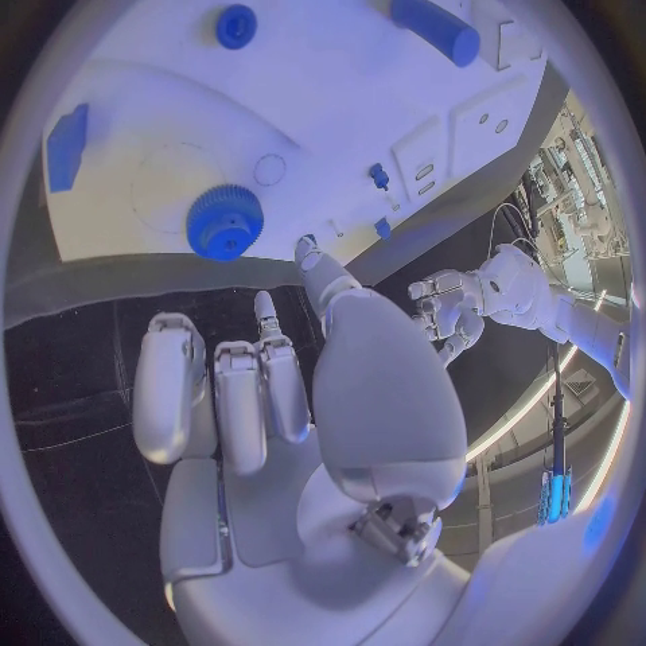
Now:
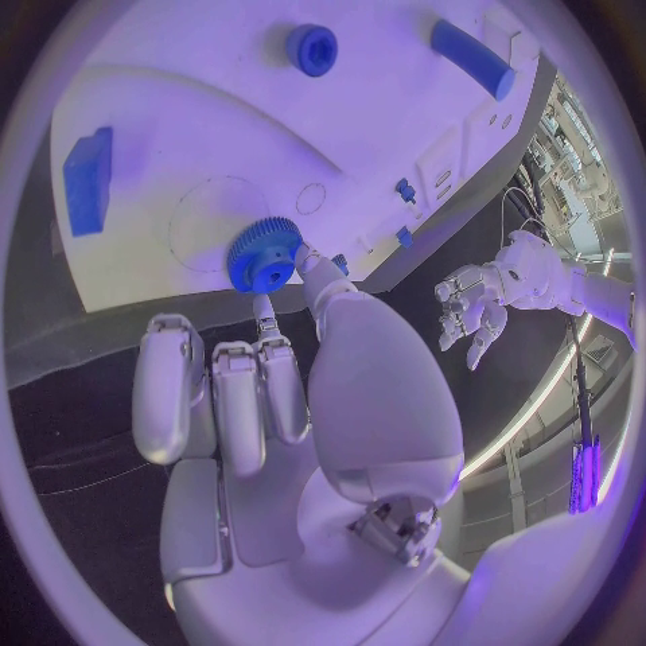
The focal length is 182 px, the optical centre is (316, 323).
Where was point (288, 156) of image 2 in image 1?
[242, 127]
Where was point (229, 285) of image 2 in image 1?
[189, 249]
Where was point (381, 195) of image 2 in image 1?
[352, 178]
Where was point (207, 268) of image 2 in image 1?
[168, 229]
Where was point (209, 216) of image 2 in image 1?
[167, 179]
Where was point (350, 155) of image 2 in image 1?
[306, 128]
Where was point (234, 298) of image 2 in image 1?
[195, 262]
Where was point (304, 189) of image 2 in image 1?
[261, 160]
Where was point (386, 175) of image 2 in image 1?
[356, 157]
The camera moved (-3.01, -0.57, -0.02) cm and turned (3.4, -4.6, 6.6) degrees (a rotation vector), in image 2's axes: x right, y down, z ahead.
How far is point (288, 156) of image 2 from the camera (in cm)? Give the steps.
Same point in image 1: (242, 127)
Lens distortion: too large to triangulate
Depth by eye: about 8.3 cm
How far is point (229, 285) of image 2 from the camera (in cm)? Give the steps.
Same point in image 1: (189, 249)
Lens distortion: too large to triangulate
Depth by eye: about 15.3 cm
